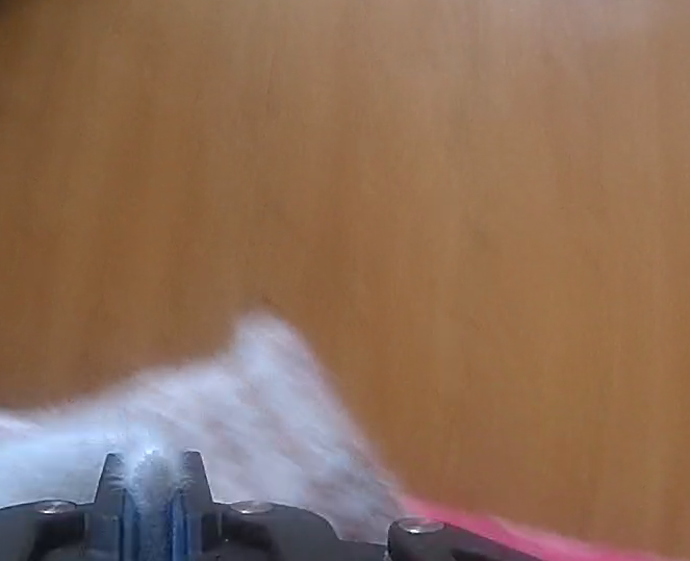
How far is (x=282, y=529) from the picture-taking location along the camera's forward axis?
9.3 centimetres

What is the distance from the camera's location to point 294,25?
3.138 ft

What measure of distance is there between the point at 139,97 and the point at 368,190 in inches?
17.54

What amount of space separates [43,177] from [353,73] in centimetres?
58.1

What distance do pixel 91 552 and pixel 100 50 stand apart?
48.02 inches

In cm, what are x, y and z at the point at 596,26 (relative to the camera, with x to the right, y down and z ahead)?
(25.9, -24.4, 72.3)

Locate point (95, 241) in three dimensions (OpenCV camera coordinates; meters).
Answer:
(-0.351, -0.055, 1.071)

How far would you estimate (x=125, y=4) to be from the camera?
117.9cm

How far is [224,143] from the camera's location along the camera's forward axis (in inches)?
38.48

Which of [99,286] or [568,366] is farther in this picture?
[99,286]

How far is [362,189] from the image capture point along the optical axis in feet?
2.761

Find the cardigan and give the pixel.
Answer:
(264,385)

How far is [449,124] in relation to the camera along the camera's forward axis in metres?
0.797

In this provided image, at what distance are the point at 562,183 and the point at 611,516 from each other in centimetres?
29.7

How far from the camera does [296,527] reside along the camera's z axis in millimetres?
94

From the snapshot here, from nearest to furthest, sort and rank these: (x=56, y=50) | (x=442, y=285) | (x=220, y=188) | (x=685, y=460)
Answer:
(x=685, y=460) < (x=442, y=285) < (x=220, y=188) < (x=56, y=50)

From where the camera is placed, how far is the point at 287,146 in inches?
36.03
